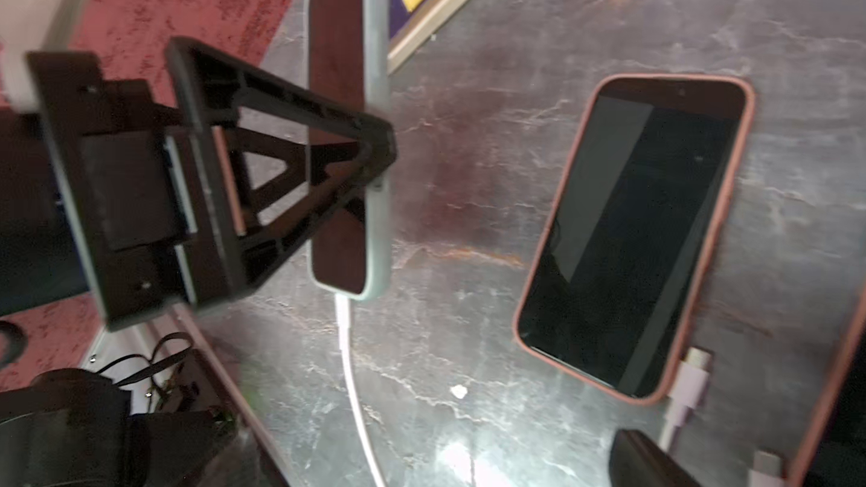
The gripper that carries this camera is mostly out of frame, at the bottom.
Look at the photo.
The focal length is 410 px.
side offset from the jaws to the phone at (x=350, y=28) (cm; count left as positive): 4
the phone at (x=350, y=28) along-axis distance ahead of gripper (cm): 14
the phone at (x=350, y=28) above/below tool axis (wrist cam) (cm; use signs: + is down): -8
